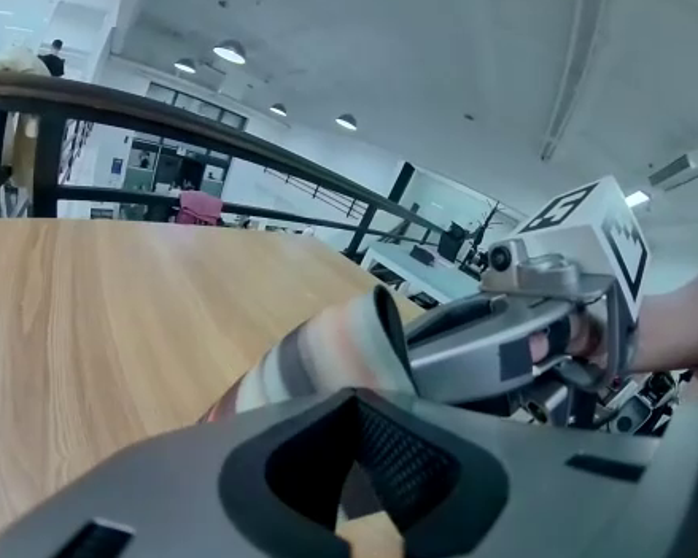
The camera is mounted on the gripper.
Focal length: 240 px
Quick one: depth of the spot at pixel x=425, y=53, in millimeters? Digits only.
2695
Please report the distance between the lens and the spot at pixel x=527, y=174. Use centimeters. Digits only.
388.1
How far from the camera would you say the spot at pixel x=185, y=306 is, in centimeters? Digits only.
30.3
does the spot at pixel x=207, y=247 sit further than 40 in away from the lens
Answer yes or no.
No.
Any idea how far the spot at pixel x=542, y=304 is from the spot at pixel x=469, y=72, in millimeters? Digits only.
4395
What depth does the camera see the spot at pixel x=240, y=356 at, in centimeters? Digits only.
27.9
